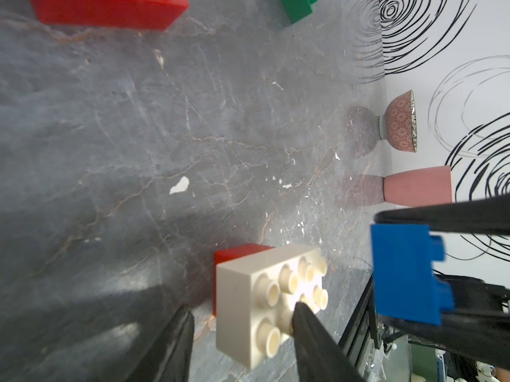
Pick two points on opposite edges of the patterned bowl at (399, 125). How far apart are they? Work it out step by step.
Physical size ≈ 9.5 cm
Edges: (395, 98), (399, 149)
Size in the image = √((399 - 395)² + (149 - 98)²) = 51 px
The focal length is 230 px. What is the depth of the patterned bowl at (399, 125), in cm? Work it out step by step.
Distance from the camera = focal length × physical size / size in the image = 230 × 9.5 / 51 = 42.8 cm
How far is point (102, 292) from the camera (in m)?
0.079
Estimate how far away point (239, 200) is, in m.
0.135
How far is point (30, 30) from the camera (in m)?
0.069
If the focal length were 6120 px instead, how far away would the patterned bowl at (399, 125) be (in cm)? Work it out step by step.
Distance from the camera = focal length × physical size / size in the image = 6120 × 9.5 / 51 = 1140.0 cm
